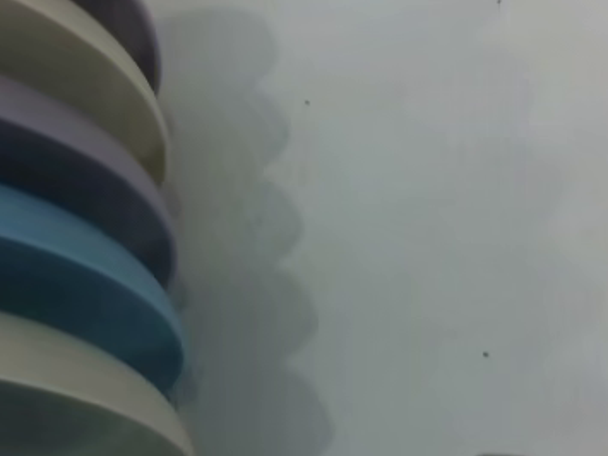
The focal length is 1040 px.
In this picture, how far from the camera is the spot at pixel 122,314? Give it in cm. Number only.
29.6

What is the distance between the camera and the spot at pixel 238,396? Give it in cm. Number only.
37.8

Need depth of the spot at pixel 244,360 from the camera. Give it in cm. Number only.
38.2

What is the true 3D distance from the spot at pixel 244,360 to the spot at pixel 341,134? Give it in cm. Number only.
9.1

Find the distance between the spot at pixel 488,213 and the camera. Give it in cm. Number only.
35.2

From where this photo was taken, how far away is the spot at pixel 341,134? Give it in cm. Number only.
39.1

